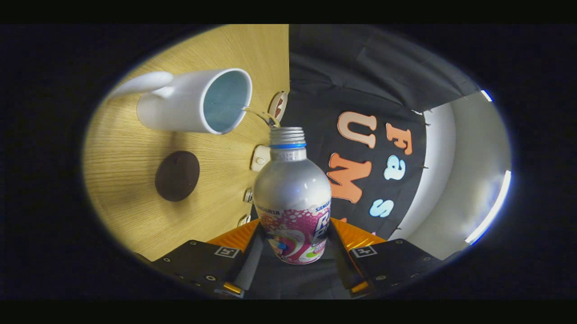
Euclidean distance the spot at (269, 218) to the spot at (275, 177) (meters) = 0.039
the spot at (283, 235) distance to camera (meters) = 0.110
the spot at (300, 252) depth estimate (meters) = 0.117
